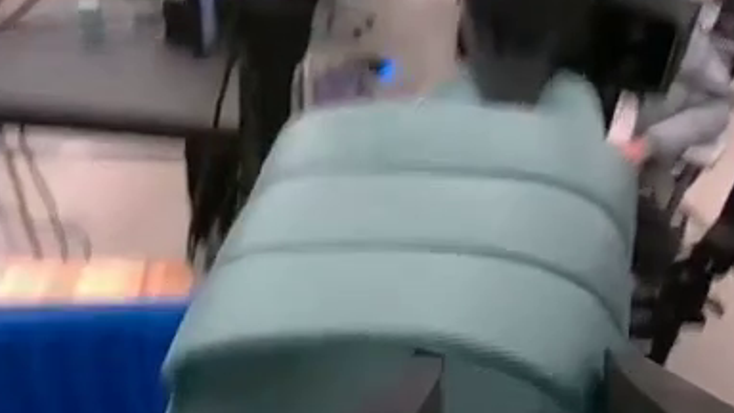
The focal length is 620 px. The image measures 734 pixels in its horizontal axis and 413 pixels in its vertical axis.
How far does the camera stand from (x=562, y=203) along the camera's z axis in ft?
0.44

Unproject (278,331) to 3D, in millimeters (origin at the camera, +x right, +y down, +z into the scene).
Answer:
(-17, 24, 120)

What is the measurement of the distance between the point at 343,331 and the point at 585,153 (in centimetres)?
7.4

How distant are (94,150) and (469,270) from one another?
2.99m

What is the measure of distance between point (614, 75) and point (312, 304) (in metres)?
0.26

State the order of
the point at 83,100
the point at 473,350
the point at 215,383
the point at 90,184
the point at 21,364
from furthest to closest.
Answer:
the point at 90,184
the point at 83,100
the point at 21,364
the point at 215,383
the point at 473,350

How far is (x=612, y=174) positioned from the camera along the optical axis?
144mm

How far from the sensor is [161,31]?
121.6 cm

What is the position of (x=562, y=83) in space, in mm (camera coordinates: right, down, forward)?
(88, -55, 273)

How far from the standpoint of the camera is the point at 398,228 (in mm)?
134

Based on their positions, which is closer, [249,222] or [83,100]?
[249,222]

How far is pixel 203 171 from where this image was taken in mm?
941

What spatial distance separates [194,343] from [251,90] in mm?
493

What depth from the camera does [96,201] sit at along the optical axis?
2519mm

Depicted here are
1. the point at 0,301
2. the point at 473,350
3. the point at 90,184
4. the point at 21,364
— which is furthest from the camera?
the point at 90,184

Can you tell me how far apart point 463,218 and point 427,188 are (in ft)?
0.05

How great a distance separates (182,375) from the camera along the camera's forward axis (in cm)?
12.7

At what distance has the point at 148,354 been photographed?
20.41 inches

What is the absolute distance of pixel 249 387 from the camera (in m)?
0.12

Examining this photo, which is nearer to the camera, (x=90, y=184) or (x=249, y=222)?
(x=249, y=222)

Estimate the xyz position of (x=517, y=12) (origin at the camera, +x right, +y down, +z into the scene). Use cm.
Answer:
(6.8, -8.7, 27.8)

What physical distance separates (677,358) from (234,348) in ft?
7.66

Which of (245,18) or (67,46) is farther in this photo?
(67,46)
